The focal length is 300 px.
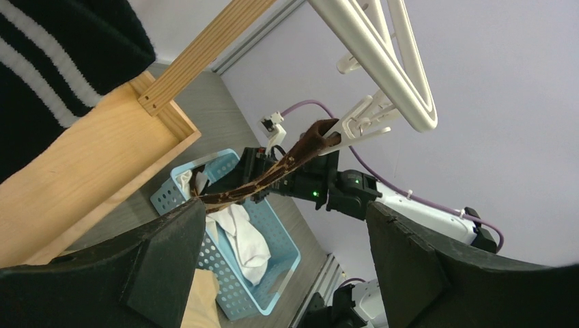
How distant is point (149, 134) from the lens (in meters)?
0.593

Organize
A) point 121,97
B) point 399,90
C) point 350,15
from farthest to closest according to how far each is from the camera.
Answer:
point 121,97
point 399,90
point 350,15

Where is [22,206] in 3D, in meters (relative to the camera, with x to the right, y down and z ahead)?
(-0.333, 0.050, 0.364)

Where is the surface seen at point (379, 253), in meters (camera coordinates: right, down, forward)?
(0.038, 0.037, 0.124)

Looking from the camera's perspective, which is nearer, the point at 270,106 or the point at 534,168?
the point at 534,168

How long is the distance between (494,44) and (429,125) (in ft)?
2.352

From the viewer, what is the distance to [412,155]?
32.89 inches

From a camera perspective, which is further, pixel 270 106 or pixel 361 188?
pixel 270 106

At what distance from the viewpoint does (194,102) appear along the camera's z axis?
0.789m

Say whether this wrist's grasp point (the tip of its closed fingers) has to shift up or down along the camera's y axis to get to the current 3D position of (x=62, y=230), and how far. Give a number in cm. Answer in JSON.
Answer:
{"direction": "down", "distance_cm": 6.8}

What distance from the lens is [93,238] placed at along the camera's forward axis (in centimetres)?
41.6

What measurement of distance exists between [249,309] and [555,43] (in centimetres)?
89.0

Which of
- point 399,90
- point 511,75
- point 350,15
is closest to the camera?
point 350,15

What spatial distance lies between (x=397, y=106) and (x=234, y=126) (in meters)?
0.747

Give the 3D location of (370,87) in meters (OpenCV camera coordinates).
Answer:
(0.234, -0.227, 0.850)

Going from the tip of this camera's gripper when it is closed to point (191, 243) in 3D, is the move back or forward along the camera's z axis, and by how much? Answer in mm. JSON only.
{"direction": "back", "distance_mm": 24}

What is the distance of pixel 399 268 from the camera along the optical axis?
102 mm

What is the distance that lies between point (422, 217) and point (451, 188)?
0.404 m

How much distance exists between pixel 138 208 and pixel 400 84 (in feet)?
1.548

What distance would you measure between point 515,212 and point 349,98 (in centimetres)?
53.9

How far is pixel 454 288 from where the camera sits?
0.225 ft

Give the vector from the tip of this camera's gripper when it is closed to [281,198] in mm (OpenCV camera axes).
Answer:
(-21, 82, 754)

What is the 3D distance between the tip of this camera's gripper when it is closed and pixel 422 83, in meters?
0.166

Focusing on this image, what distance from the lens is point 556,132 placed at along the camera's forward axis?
2.325ft

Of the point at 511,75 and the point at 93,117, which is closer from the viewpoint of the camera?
the point at 93,117

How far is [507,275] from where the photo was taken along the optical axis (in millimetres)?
52

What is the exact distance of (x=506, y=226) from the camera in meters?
0.781
